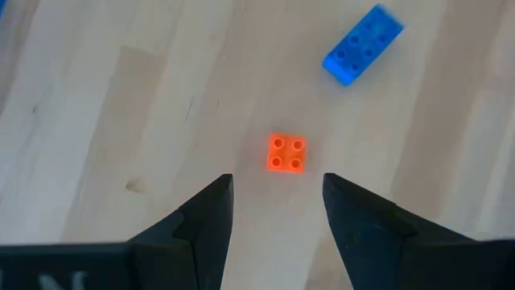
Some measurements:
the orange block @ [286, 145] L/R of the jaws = right
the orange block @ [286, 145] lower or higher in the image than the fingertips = higher
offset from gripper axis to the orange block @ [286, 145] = right: 0.015m, down: 0.024m
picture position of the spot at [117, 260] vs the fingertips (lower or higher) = lower
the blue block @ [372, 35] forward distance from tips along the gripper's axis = 0.144m
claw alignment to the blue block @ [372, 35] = right: 0.088m, up: 0.066m
